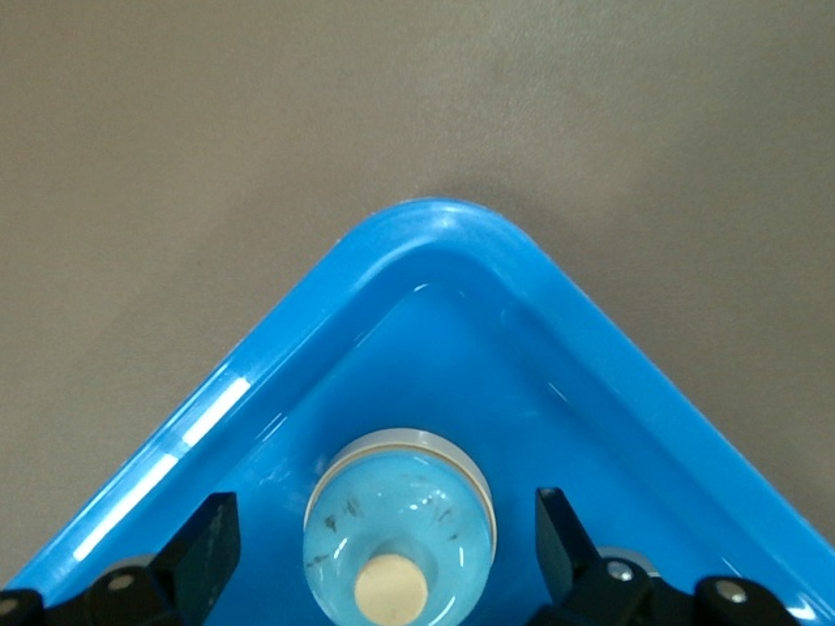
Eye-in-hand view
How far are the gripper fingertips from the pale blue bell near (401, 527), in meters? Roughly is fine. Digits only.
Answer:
0.02
